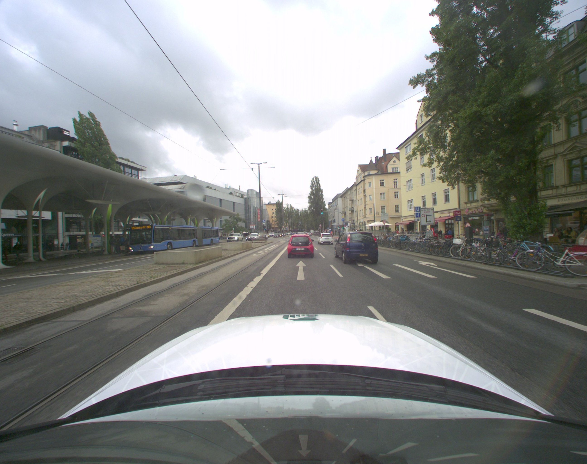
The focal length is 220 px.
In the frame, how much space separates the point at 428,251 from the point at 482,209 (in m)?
17.0

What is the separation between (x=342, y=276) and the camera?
7539mm

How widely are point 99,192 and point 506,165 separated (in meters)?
33.3

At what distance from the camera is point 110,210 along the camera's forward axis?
2475 cm

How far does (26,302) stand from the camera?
4871 millimetres

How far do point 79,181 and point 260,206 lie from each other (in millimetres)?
24780

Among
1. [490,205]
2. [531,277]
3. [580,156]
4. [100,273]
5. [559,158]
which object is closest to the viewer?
[531,277]

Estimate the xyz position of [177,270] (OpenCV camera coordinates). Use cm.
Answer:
(-488, 159, 893)

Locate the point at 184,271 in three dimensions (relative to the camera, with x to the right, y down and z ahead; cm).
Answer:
(-460, 164, 895)

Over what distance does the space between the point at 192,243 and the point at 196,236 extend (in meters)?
1.39

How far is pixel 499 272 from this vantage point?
793 centimetres

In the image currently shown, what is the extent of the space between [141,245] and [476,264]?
25803 millimetres

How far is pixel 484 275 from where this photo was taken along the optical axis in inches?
298

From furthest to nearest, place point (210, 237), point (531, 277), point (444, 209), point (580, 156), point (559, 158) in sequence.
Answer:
point (210, 237) → point (444, 209) → point (559, 158) → point (580, 156) → point (531, 277)

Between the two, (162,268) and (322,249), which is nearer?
(162,268)

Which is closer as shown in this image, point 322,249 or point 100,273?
point 100,273

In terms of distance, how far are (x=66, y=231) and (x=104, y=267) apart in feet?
158

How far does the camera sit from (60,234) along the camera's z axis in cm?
4357

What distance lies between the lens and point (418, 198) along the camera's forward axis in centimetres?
3795

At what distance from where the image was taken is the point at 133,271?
8.76 meters

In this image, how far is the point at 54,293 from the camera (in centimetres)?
568

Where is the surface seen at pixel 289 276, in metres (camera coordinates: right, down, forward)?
(-0.30, 1.57, 7.60)

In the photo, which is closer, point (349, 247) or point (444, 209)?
point (349, 247)
